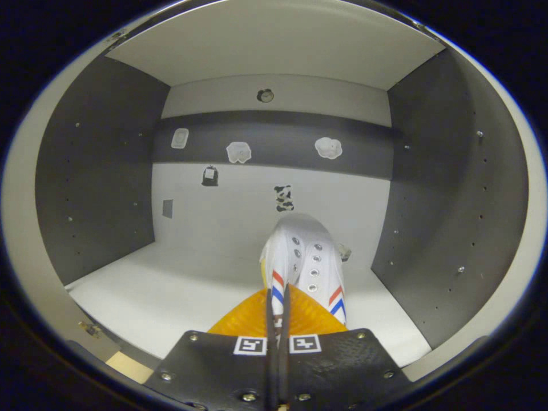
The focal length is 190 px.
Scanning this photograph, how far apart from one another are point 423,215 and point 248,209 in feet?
0.91

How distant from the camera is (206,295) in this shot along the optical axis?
0.721ft

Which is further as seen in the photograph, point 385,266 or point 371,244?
point 371,244

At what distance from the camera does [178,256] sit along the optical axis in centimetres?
31.6

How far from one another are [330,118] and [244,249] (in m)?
0.31

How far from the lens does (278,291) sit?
12.3cm

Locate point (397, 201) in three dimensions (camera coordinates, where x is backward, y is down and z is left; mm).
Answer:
(-253, -9, -204)

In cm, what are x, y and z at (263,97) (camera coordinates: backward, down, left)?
(-27.8, -22.0, 2.0)

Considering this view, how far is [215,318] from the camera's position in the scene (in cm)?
17.6

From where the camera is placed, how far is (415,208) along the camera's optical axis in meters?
0.20

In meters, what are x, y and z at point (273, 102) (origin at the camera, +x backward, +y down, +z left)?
(-0.278, -0.207, 0.001)

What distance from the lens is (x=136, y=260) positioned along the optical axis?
10.33 inches

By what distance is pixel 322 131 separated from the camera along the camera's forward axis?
278 mm

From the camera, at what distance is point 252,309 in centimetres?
10.0

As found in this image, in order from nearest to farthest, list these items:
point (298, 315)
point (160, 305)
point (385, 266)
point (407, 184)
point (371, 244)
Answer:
point (298, 315), point (160, 305), point (407, 184), point (385, 266), point (371, 244)

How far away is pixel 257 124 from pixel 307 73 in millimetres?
154

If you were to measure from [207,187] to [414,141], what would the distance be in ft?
1.17

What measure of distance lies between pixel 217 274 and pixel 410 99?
1.496 ft

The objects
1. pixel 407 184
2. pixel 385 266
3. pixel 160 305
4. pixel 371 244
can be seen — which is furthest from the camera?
pixel 371 244

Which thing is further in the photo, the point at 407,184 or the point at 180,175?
the point at 180,175

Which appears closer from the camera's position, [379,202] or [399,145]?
[399,145]

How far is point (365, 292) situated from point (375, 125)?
0.33 metres

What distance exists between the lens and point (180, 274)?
0.850ft
